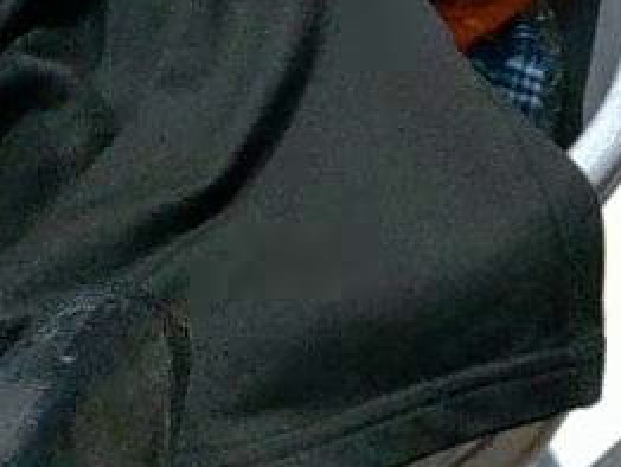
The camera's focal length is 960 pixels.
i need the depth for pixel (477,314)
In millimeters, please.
Roughly 235 millimeters from the viewpoint.
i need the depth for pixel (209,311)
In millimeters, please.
Roughly 235 millimeters from the viewpoint.
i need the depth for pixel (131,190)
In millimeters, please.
Roughly 268 millimeters from the viewpoint.
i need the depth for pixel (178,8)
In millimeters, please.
Roughly 303 millimeters from the viewpoint.
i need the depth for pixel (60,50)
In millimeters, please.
Roughly 302 millimeters from the viewpoint.
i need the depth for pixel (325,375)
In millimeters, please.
Roughly 225 millimeters from the viewpoint.
